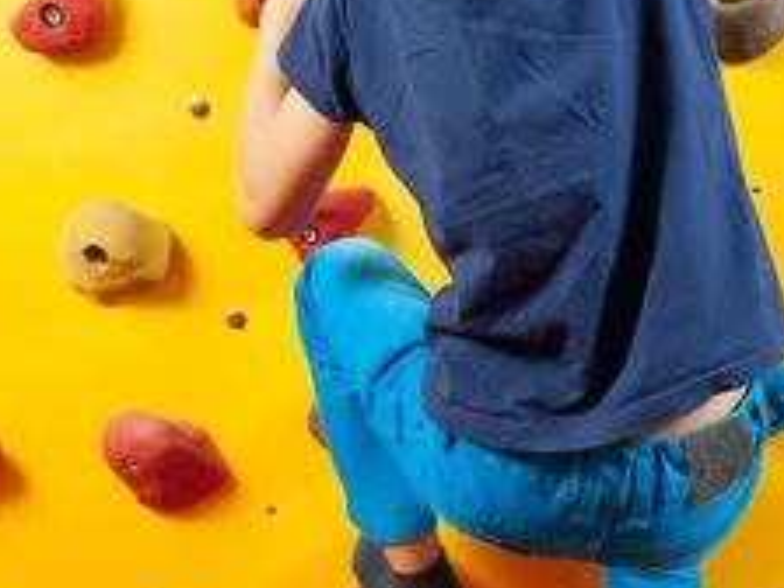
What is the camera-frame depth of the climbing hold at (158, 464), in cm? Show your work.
Edge pixels: (106, 464), (227, 464)
Physical size across the view ≈ 10.8 cm
Apparent size = 227 - 106 = 121 px
Focal length ≈ 1580 px
Depth = focal length * physical size / apparent size = 1580 * 10.8 / 121 = 141.0 cm
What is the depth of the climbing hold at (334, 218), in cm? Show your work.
Edge pixels: (352, 188), (304, 257)
Physical size across the view ≈ 7.0 cm
Apparent size = sqrt((352 - 304)^2 + (257 - 188)^2) = 84 px
Depth = focal length * physical size / apparent size = 1580 * 7.0 / 84 = 131.7 cm
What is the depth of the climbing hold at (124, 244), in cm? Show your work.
Edge pixels: (58, 251), (175, 250)
Physical size across the view ≈ 10.0 cm
Apparent size = sqrt((175 - 58)^2 + (251 - 250)^2) = 117 px
Depth = focal length * physical size / apparent size = 1580 * 10.0 / 117 = 135.0 cm
